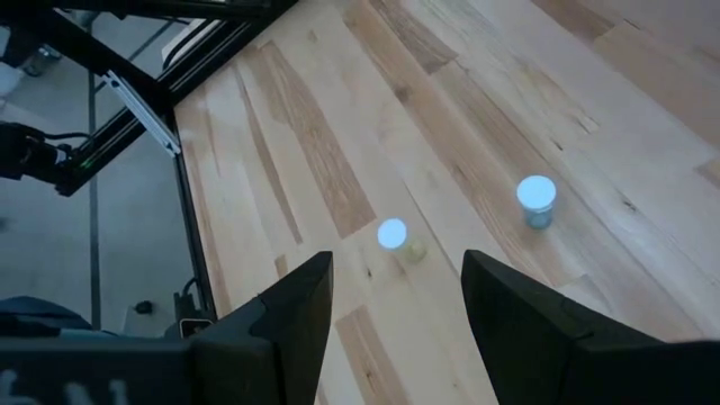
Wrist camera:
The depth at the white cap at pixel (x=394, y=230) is 30.9cm.
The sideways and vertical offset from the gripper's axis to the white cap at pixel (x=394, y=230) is 1.4cm to the right and 7.3cm down.
